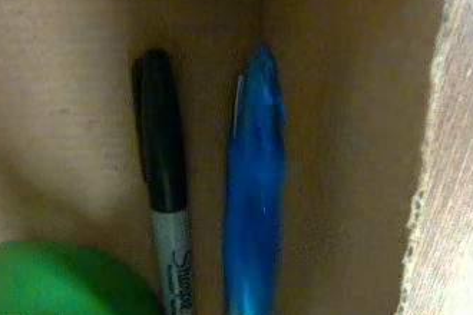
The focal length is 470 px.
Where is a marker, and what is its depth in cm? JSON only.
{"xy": [154, 82], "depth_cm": 14.2}
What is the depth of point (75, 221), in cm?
16.1
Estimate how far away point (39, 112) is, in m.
0.143
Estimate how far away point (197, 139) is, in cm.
15.8
